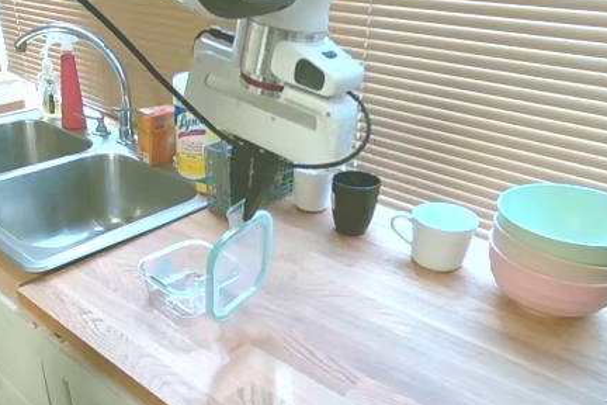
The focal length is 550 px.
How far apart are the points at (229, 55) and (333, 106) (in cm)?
13.3
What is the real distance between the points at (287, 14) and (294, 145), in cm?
12.3
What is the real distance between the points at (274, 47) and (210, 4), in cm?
9.0
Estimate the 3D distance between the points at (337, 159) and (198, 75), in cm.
18.4
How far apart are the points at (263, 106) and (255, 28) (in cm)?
8.0
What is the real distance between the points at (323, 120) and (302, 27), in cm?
8.5
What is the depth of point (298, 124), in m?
0.54
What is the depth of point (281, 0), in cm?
44.8
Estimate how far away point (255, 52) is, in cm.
51.0
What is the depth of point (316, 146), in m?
0.54
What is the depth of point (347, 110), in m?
0.51
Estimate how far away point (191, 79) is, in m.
0.60
